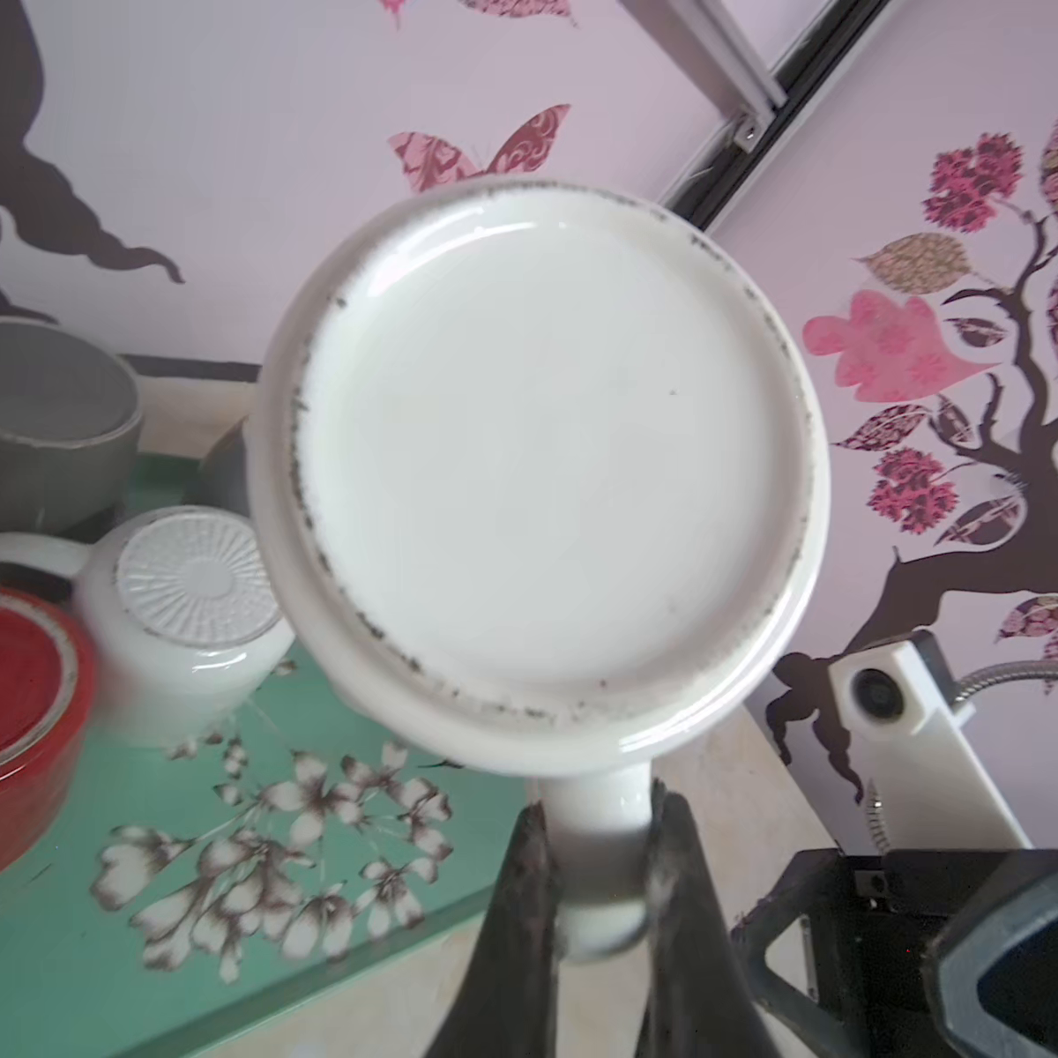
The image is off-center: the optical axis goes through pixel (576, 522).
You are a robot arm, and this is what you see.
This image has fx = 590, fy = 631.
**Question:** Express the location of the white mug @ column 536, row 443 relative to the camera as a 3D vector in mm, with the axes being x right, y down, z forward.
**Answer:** [-7, -8, 77]

